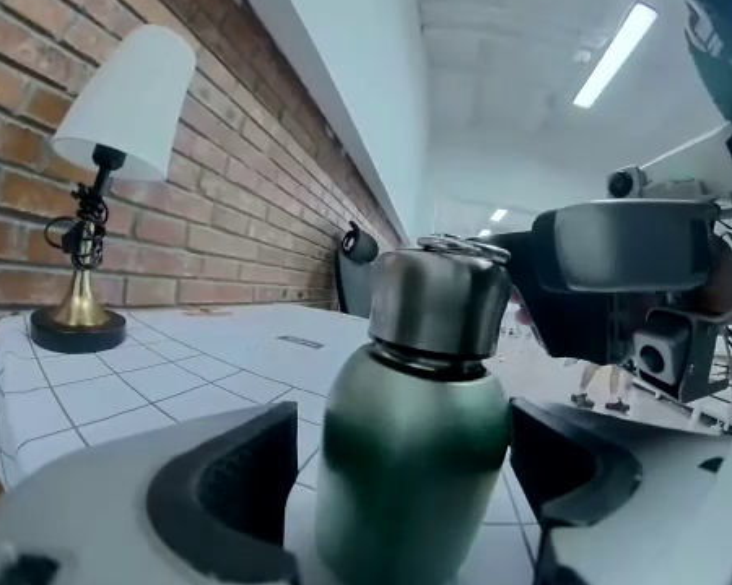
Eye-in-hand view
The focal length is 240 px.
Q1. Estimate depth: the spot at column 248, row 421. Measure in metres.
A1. 0.088 metres.

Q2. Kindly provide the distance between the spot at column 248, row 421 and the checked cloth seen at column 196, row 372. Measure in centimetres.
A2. 21.1 centimetres.

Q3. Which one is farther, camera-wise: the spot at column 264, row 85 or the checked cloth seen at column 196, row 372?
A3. The spot at column 264, row 85.

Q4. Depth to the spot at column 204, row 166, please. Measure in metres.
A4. 0.465 metres.

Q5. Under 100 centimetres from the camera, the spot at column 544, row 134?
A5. No.

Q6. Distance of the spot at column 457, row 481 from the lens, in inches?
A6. 2.8 inches.

